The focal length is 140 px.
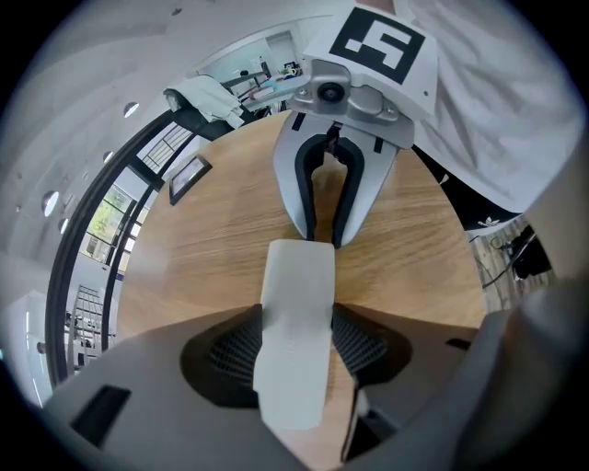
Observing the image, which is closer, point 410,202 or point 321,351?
point 321,351

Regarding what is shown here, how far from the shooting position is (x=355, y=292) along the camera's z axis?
4.84 inches

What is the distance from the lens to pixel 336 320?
0.293 ft

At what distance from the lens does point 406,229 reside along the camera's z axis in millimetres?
129

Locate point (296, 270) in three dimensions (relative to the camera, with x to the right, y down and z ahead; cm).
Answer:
(0.1, 2.8, 10.9)

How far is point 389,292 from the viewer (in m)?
0.114

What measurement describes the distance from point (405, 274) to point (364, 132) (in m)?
0.136

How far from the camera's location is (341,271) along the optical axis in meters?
0.133

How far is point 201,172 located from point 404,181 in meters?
0.445

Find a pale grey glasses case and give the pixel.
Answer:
[296, 304]

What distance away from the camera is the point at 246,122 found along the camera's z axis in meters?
0.613

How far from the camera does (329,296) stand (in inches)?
4.02

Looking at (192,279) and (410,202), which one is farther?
(192,279)

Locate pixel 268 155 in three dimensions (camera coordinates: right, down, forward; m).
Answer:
(-0.056, -0.167, 0.262)

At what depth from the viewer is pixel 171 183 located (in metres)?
0.372

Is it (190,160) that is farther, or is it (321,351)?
(190,160)

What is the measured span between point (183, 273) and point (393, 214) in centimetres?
32.4

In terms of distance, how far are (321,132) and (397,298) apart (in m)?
0.163
